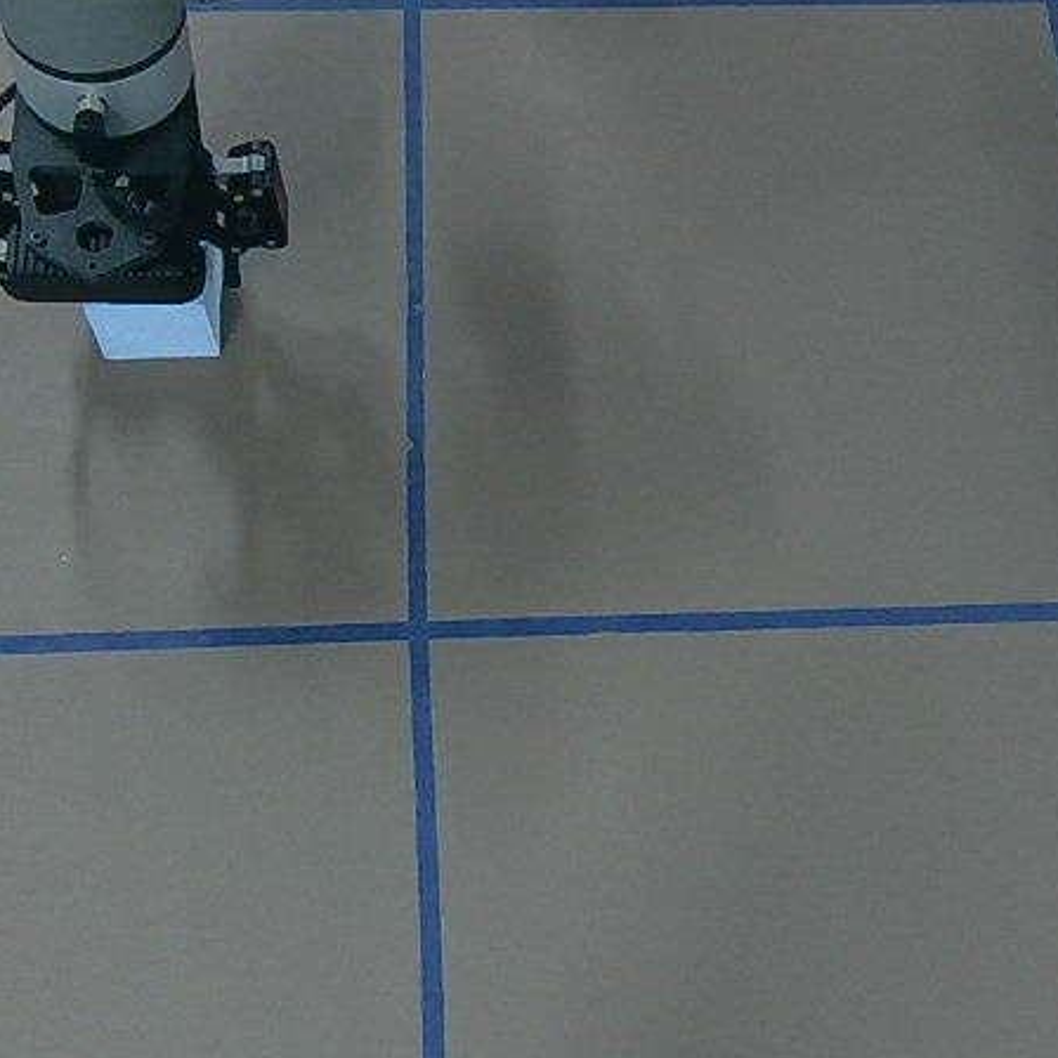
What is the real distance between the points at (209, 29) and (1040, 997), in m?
0.701
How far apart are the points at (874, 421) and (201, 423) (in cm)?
36.6
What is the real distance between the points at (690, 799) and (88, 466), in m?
0.359
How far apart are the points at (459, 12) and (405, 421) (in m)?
0.277
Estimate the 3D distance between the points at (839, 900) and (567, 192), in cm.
42.2
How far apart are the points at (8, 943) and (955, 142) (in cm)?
68.0
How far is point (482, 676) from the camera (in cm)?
82.6
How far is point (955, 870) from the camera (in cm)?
79.4
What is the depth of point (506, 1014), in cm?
75.8
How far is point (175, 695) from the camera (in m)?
0.813
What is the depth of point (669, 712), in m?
0.822
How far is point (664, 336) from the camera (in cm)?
91.5
